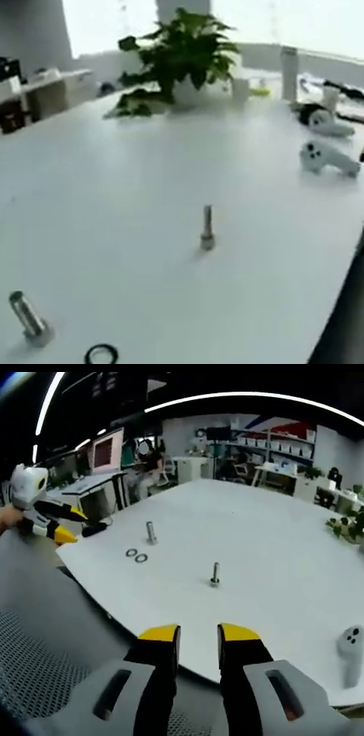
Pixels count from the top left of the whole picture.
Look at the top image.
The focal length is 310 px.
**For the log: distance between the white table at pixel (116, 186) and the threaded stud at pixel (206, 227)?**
Approximately 24.8 cm.

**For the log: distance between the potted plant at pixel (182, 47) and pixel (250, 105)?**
Approximately 31.6 cm.

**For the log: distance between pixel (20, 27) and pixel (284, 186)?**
Approximately 556.3 cm.

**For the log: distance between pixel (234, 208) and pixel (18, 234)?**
Approximately 35.8 cm.

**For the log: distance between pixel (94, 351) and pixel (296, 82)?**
Approximately 119.1 cm.

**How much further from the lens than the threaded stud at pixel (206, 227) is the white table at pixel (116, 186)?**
I'd say 18.7 cm.

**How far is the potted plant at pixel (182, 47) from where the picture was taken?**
It's about 95.0 cm away.

